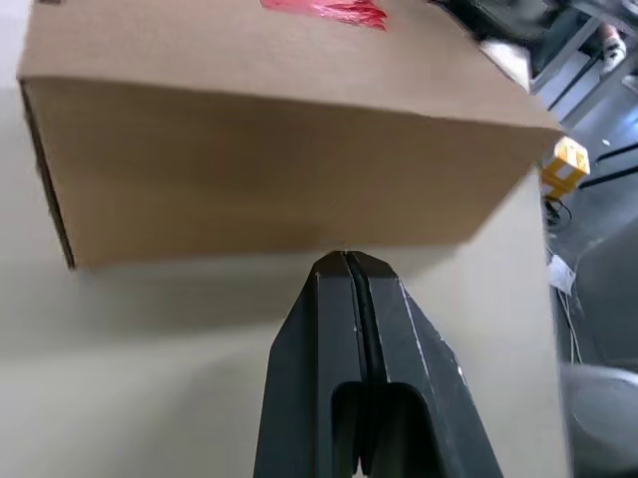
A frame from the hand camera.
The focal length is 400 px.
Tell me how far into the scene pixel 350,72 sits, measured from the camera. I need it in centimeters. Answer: About 9.7cm
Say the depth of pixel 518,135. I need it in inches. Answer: About 4.6in
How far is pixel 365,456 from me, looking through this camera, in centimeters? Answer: About 6.5cm
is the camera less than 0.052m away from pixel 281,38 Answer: No
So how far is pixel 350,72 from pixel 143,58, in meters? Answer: About 0.048m
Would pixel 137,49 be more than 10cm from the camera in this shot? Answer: No
